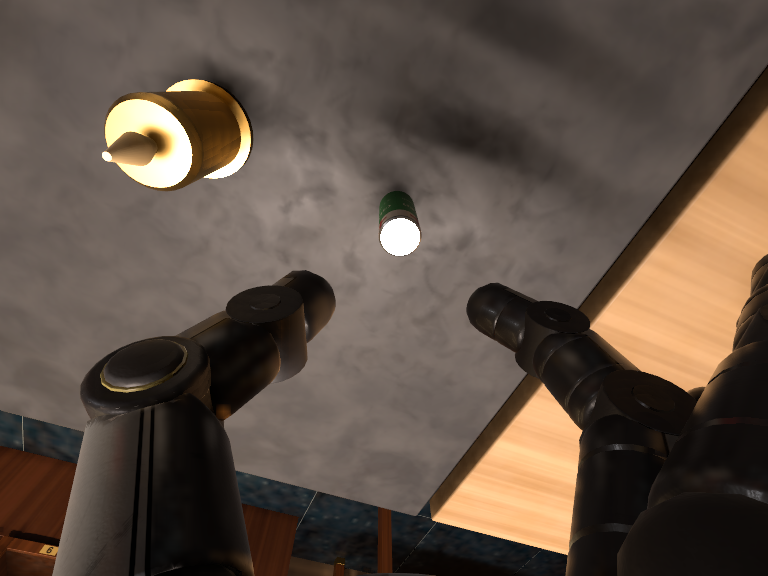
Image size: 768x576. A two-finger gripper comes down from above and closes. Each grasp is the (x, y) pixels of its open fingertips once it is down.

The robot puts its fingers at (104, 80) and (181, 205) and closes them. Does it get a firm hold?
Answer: Yes

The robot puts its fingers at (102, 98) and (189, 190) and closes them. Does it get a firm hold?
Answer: Yes

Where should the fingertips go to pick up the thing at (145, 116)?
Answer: [[111, 80], [180, 203]]

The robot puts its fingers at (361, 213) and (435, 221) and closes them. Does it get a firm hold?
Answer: Yes

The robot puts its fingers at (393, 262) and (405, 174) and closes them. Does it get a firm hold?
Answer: Yes

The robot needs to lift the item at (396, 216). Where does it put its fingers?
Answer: [[363, 225], [433, 216]]

